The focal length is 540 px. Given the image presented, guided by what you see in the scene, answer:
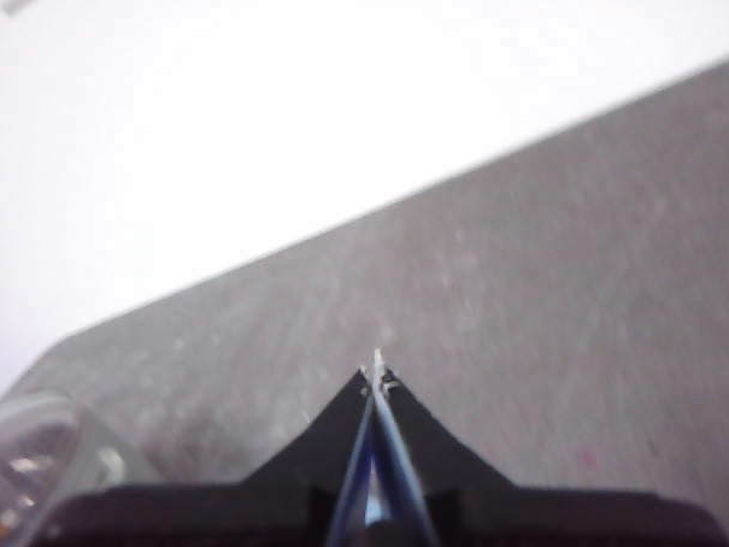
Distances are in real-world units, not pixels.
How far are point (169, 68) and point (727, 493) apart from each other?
79.4 cm

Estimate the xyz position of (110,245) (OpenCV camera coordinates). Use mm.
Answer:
(-437, -49, 948)

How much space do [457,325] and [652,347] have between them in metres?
0.17

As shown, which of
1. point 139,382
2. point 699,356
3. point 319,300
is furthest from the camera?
point 139,382

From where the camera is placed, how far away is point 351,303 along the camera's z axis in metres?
0.62

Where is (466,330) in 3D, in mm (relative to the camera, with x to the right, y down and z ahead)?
(90, 51, 477)

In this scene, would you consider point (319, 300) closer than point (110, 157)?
Yes

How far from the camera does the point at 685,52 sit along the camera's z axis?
675 mm

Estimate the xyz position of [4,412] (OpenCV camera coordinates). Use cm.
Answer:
(-29.3, 11.4, 44.9)

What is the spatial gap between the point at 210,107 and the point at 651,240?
24.31 inches

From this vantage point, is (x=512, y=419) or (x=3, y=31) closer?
(x=512, y=419)

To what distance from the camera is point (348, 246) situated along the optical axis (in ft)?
2.50

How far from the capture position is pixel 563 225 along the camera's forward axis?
21.37 inches

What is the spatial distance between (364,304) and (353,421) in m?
0.51

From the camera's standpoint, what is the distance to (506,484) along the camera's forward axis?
0.08 m

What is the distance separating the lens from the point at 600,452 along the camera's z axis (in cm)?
32.2

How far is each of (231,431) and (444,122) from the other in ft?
1.63

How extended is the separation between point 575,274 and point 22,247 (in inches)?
36.69

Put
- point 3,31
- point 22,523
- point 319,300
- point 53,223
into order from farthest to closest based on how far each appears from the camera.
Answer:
1. point 53,223
2. point 3,31
3. point 319,300
4. point 22,523

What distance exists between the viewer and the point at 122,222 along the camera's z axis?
3.023 feet

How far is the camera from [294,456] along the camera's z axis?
8.7 centimetres

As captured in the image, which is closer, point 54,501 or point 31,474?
point 54,501

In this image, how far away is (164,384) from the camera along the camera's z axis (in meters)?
0.68
